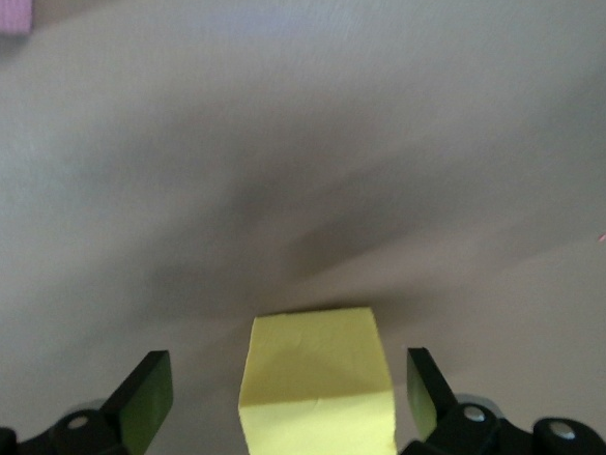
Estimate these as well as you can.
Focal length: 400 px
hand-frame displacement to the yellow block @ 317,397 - Right 11 mm, then down 14 mm, then back 8 mm
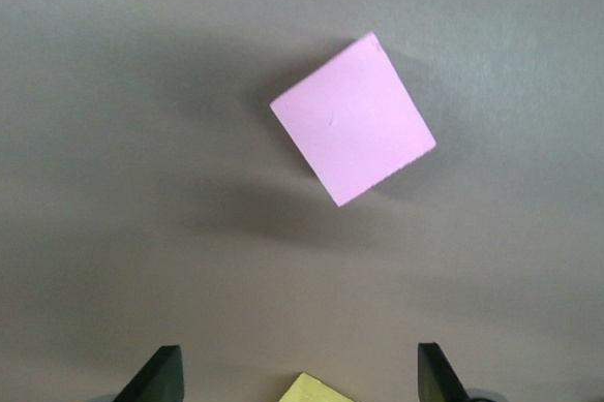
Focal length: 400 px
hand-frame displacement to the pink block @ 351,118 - Right 23 mm, then up 97 mm, then forward 41 mm
